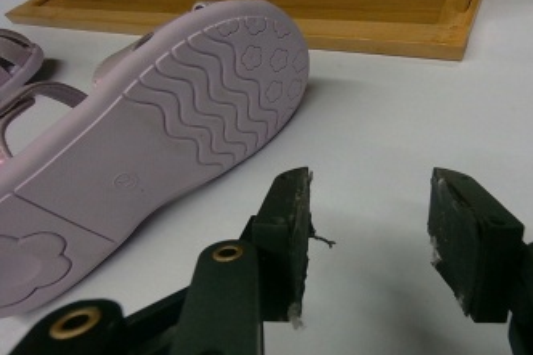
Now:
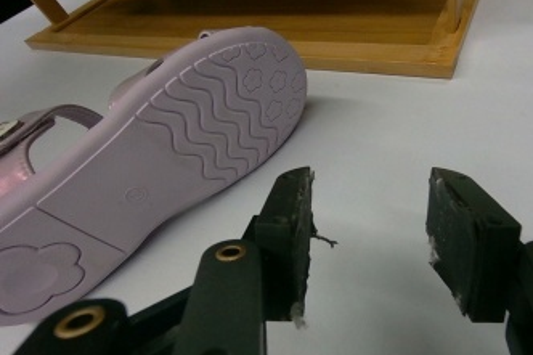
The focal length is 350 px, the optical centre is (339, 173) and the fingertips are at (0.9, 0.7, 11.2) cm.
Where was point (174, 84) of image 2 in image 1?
[165, 60]
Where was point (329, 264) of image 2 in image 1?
[331, 258]
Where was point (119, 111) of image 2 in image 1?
[105, 89]
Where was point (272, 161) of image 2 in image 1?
[271, 146]
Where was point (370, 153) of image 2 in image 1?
[374, 140]
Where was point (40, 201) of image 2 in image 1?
[19, 187]
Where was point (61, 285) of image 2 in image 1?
[46, 276]
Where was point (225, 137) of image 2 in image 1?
[222, 119]
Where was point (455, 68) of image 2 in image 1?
[465, 49]
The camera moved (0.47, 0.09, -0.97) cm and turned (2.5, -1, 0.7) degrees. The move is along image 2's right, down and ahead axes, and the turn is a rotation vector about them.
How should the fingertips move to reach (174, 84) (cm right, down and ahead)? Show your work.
Same point in image 1: (165, 60)
Lens distortion: small
Corrected for the turn = (165, 60) rotated by (-2.5, 1, -0.7) degrees = (173, 80)
Shift in y = 80 - 84 = -4 px, too small to triangulate
Depth by eye ~ 13.9 cm
Right of the camera = (x - centre x) * depth / focal length = (174 - 339) * 13.9 / 350 = -6.6 cm
Down from the camera = (y - centre y) * depth / focal length = (84 - 173) * 13.9 / 350 = -3.5 cm
From the fingertips = (right, down, depth) - fingertips = (-6.6, -3.5, 13.9) - (0.9, 0.7, 11.2) = (-7.5, -4.2, 2.7) cm
Between the fingers? no
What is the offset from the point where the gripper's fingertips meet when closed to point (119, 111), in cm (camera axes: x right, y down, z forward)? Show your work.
Same point in image 1: (105, 89)
Lens distortion: small
Corrected for the turn = (105, 89) rotated by (-2.5, 1, -0.7) degrees = (115, 109)
Shift in x = 115 - 119 = -4 px, too small to triangulate
Depth by eye ~ 13.3 cm
Right of the camera = (x - centre x) * depth / focal length = (119 - 339) * 13.3 / 350 = -8.4 cm
Down from the camera = (y - centre y) * depth / focal length = (111 - 173) * 13.3 / 350 = -2.4 cm
From the fingertips = (right, down, depth) - fingertips = (-8.4, -2.4, 13.3) - (0.9, 0.7, 11.2) = (-9.3, -3.1, 2.1) cm
Between the fingers? no
